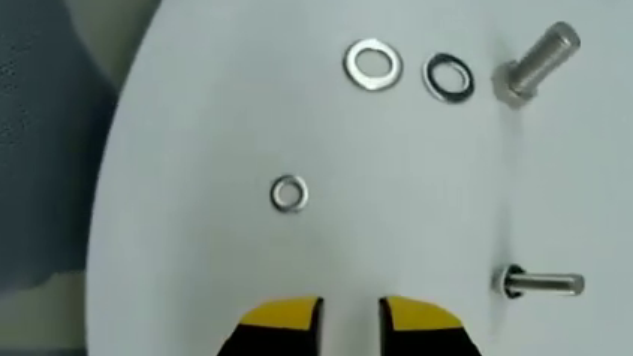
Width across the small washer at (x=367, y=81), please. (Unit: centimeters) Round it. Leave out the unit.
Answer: 3
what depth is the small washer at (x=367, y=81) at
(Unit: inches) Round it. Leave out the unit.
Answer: 7
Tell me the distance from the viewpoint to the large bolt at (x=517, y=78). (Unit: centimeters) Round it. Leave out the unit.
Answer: 17
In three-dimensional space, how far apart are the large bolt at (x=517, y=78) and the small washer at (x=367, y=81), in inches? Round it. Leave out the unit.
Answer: 4
